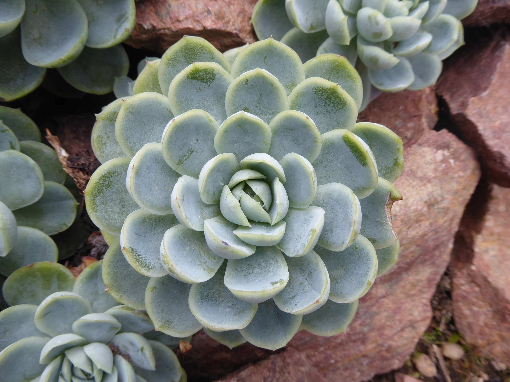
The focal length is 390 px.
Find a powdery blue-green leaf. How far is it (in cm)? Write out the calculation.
Pixel: (109, 196)
Opposite edges: (106, 232), (112, 159)
Size in the image = sqrt((112 - 106)^2 + (232 - 159)^2) = 73 px
Physical size: about 3.0 cm
Depth = focal length * physical size / size in the image = 390 * 3.0 / 73 = 16.0 cm
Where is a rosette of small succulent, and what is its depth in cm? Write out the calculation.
Pixel: (245, 194)
Opposite edges: (97, 115), (385, 270)
Size in the image = sqrt((385 - 97)^2 + (270 - 115)^2) = 327 px
Physical size: about 13.2 cm
Depth = focal length * physical size / size in the image = 390 * 13.2 / 327 = 15.7 cm
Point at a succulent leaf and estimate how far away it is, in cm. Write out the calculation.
Pixel: (257, 275)
Opposite edges: (226, 287), (286, 264)
Size in the image = sqrt((286 - 226)^2 + (287 - 264)^2) = 64 px
Physical size: about 2.4 cm
Depth = focal length * physical size / size in the image = 390 * 2.4 / 64 = 14.6 cm
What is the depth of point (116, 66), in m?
0.228
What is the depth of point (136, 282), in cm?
17.5
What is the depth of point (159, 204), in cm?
15.4
